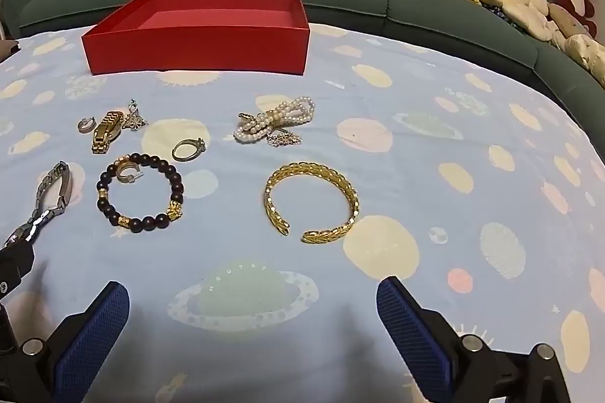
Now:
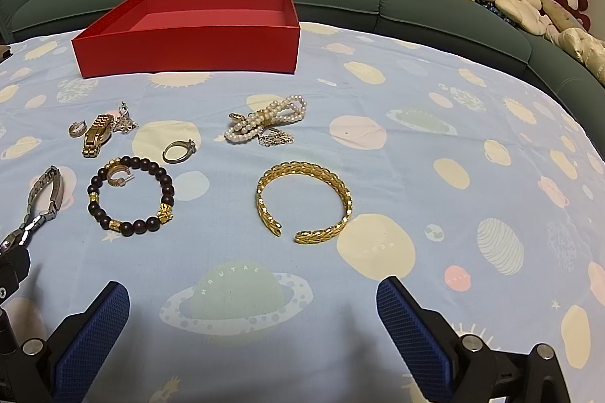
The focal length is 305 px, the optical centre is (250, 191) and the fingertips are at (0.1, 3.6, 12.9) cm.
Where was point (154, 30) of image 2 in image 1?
[163, 28]
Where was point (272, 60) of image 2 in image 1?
[281, 61]
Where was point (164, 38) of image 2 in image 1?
[173, 36]
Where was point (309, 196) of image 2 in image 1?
[317, 196]
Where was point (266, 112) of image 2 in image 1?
[276, 113]
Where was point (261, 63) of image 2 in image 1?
[270, 63]
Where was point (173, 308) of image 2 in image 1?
[180, 304]
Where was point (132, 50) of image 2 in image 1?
[141, 47]
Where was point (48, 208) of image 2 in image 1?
[57, 203]
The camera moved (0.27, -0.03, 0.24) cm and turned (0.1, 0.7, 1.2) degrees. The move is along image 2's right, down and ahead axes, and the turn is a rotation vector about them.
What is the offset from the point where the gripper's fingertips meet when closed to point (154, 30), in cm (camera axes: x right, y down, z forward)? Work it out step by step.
In image 1: (163, 28)
Lens distortion: too large to triangulate
Depth by eye ≈ 25.0 cm
Right of the camera ≈ -9.1 cm
Down from the camera ≈ -15.4 cm
Offset = (right, down, depth) − fingertips = (-9.1, -15.4, 25.0) − (0.1, 3.6, 12.9) = (-9.2, -19.0, 12.1) cm
Would the fingertips close on that exact spot? no
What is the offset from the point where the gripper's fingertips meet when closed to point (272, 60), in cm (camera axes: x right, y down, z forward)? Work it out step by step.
In image 1: (281, 61)
Lens distortion: small
Corrected for the turn = (281, 61) rotated by (-0.1, -0.7, -1.2) degrees = (275, 61)
Shift in x = 275 − 272 = 3 px, too small to triangulate
Depth by eye ≈ 27.4 cm
Right of the camera ≈ 2.2 cm
Down from the camera ≈ -12.6 cm
Offset = (right, down, depth) − fingertips = (2.2, -12.6, 27.4) − (0.1, 3.6, 12.9) = (2.1, -16.2, 14.5) cm
Would the fingertips close on that exact spot? no
